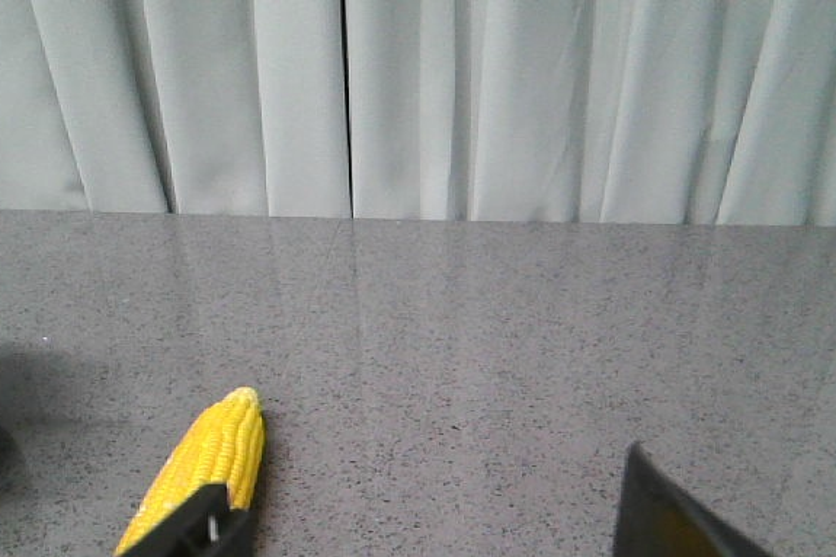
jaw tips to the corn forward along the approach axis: 23.4 centimetres
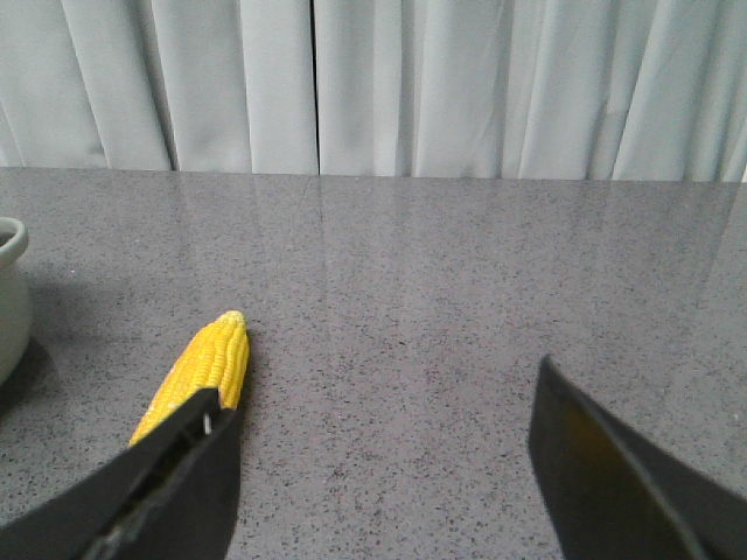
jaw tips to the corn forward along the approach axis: 23.2 centimetres
